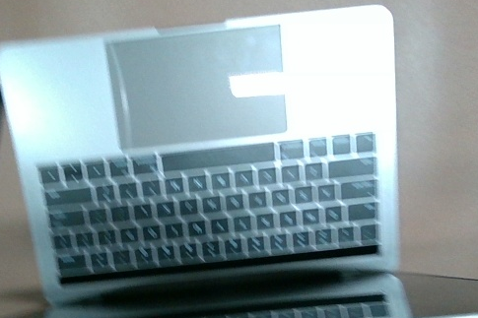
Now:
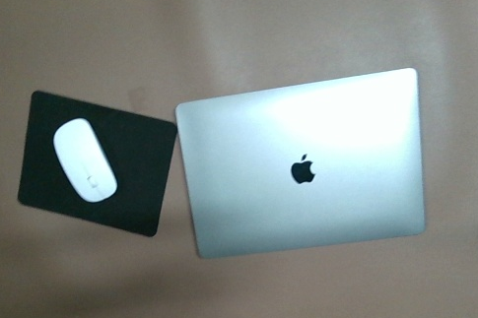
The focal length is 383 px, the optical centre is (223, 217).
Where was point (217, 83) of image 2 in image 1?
[66, 12]
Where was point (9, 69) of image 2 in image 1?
out of view
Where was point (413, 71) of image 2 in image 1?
[383, 7]
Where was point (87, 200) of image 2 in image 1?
out of view
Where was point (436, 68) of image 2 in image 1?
[418, 4]
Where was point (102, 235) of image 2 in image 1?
out of view
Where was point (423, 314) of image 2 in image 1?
out of view
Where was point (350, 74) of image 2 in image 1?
[284, 7]
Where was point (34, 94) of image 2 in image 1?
out of view
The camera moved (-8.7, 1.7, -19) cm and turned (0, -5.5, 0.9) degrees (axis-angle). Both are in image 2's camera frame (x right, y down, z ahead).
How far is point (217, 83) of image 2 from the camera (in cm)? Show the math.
Same point in image 1: (66, 12)
Lens distortion: small
Without the rotation = (66, 12) rotated by (0, 5.5, -0.9) degrees = (104, 21)
Shift in x = 104 - 217 = -113 px
Pixels from centre = 104 - 223 = -119 px
Depth = (focal length · move right - pixels from centre · move ahead) / shift = (383 · (-8.7) - (-119) · (-19)) / (-113) = (-3332.1 - 2261) / (-113) = -5593.1 / (-113) = 49.5 cm
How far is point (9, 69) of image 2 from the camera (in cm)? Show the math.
Same point in image 1: out of view, so can't triangulate
Estimated depth ≈ 51.2 cm
